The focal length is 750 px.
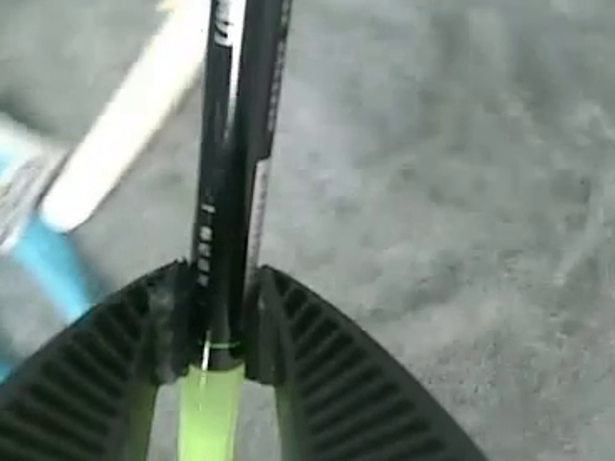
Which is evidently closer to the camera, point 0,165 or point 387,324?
point 0,165

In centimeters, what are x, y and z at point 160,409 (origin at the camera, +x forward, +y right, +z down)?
(21.8, -4.2, 5.1)

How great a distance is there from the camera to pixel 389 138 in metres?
0.200

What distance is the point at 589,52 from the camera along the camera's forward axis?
197 mm

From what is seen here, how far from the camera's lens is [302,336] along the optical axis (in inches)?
4.56

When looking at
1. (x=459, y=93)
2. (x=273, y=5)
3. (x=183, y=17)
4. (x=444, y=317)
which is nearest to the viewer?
(x=273, y=5)

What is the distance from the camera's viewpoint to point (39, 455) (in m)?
0.087

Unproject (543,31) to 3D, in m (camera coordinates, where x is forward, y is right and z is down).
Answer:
(0.193, 0.060, -0.051)

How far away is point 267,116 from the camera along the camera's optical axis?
4.24 inches

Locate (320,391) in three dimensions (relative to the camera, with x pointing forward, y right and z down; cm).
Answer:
(10.4, 0.2, 2.2)

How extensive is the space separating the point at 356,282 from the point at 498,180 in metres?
0.048

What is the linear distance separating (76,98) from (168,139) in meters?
0.025

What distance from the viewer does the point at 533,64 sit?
0.196 m

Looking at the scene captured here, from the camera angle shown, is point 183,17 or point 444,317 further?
point 444,317

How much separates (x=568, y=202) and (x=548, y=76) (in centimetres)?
3.6

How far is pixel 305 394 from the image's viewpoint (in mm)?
104

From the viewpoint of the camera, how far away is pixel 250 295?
125mm

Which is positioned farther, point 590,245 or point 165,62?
point 590,245

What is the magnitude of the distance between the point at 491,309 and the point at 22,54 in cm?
14.4

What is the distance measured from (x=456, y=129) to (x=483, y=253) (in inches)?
1.43

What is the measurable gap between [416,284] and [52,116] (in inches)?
4.24

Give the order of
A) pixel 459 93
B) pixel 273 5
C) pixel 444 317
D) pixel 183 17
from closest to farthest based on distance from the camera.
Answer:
pixel 273 5, pixel 183 17, pixel 459 93, pixel 444 317

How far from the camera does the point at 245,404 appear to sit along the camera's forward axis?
22.1cm
